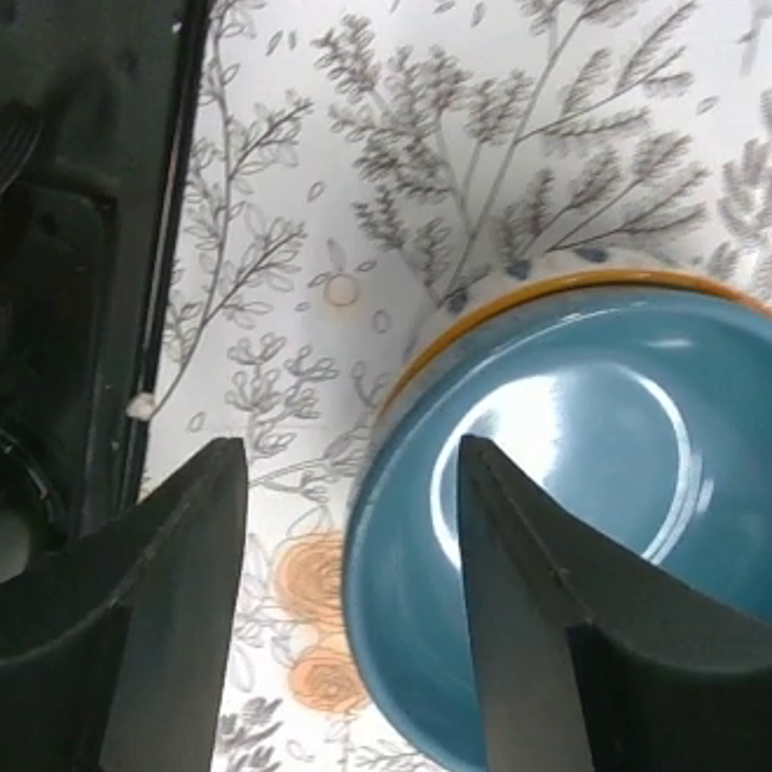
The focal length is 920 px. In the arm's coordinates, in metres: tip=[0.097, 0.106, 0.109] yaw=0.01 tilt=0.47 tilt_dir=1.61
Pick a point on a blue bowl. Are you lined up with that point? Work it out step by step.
Blue bowl: at (616, 492)
Where the gripper would land: (361, 261)
Offset right in the picture: about 0.065 m
Offset up in the picture: about -0.050 m
Picture right, in the arm's axes = (cos(yaw), sin(yaw)) = (cos(0.01), sin(0.01)) = (1.000, 0.010)
Picture up, in the arm's axes = (-sin(yaw), cos(yaw)) = (-0.010, 1.000)
Move = offset right * picture right + offset up * picture up = 0.065 * (1.000, 0.010) + (-0.050) * (-0.010, 1.000) = (0.066, -0.049) m
Target = tip + move = (0.097, 0.106) + (0.066, -0.049) = (0.163, 0.057) m
Length of the move = sqrt(0.066^2 + (-0.049)^2) = 0.082 m
Lined up (within 0.02 m)? 0.082 >= 0.02, so no
